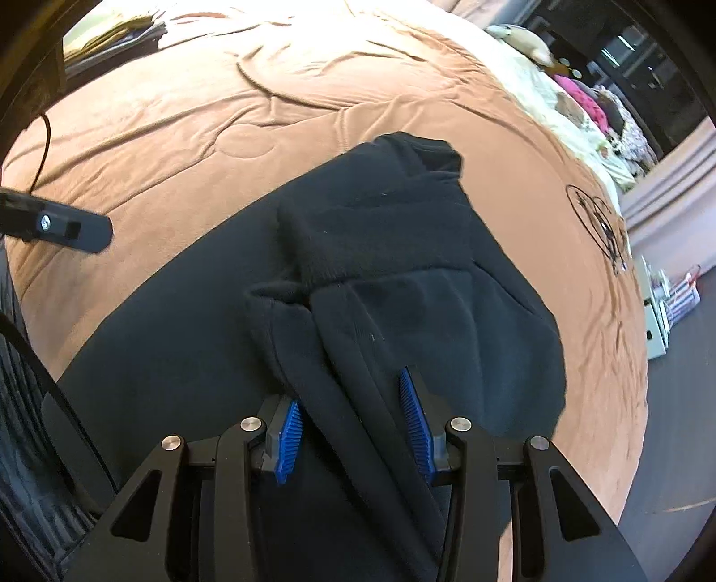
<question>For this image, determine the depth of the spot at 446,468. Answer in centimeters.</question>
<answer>6.2 cm</answer>
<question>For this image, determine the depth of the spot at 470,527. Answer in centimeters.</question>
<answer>4.1 cm</answer>
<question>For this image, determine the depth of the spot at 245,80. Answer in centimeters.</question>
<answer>33.5 cm</answer>
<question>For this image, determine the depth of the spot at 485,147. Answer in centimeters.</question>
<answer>48.3 cm</answer>
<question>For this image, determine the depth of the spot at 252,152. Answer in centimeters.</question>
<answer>26.0 cm</answer>
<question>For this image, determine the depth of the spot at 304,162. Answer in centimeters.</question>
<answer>27.7 cm</answer>
